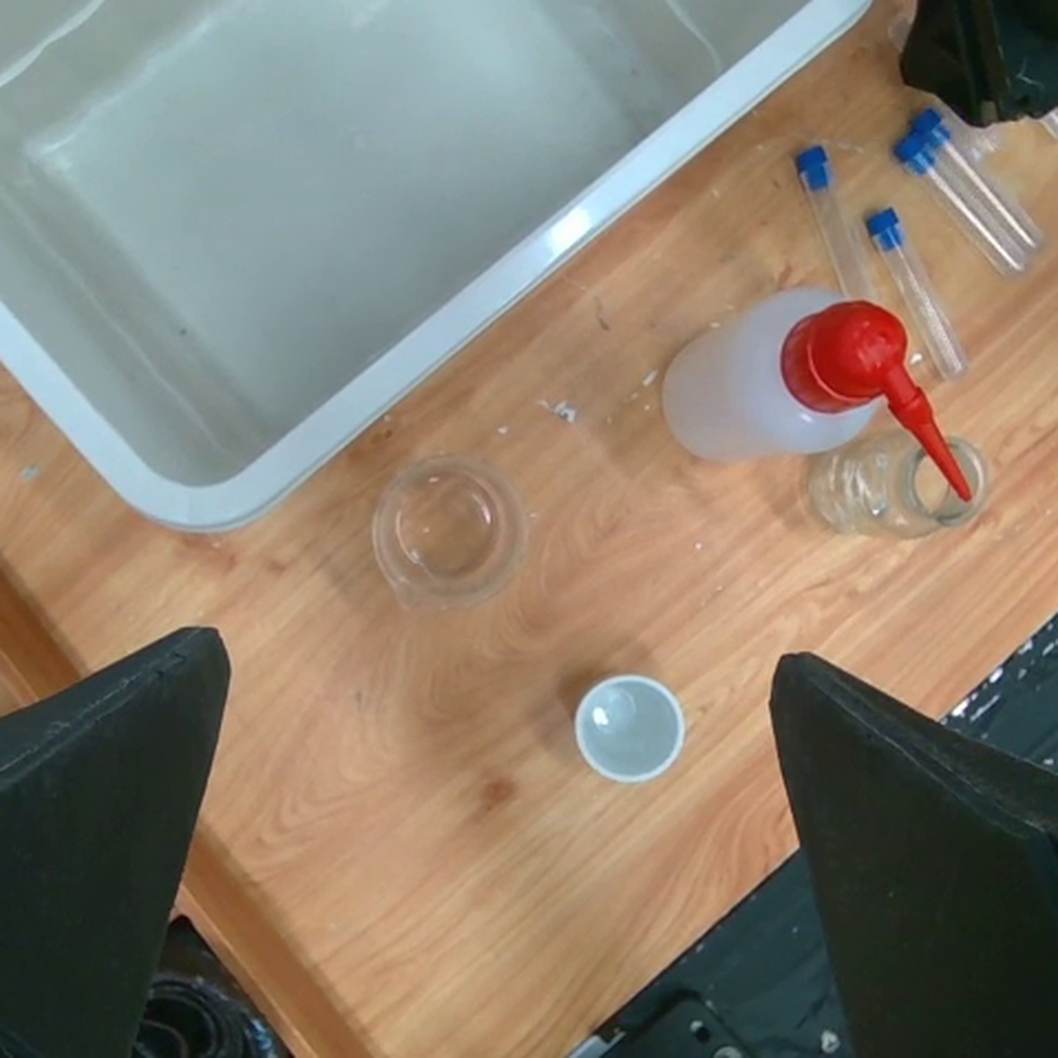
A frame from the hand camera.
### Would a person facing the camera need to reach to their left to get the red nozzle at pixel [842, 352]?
Yes

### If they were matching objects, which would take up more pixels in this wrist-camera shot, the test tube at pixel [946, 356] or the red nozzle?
The red nozzle

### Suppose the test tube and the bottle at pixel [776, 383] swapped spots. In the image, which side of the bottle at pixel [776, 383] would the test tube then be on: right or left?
Left

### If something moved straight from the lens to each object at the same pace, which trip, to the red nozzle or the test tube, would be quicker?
The red nozzle

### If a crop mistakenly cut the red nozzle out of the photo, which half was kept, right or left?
Left

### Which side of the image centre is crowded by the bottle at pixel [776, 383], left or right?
Right

